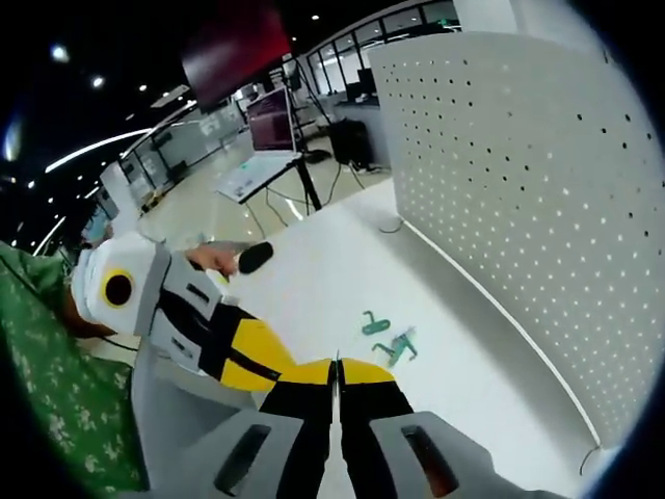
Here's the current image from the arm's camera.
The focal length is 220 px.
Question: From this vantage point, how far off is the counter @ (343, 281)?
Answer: 0.413 metres

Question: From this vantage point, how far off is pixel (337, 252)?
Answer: 0.470 metres

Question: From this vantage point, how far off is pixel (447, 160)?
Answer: 0.257 metres

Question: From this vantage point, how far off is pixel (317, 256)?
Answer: 0.478 metres

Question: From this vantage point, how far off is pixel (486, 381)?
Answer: 0.217 metres

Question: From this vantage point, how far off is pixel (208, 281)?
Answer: 0.133 metres

